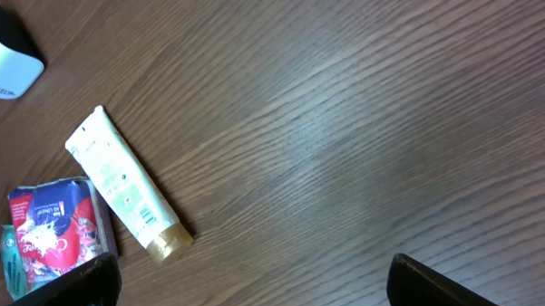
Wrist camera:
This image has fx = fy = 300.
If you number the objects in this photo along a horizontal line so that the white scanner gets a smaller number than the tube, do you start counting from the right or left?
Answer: Left
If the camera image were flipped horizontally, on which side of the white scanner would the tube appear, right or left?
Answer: Left
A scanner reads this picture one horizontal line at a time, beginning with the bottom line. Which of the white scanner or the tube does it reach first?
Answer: The tube
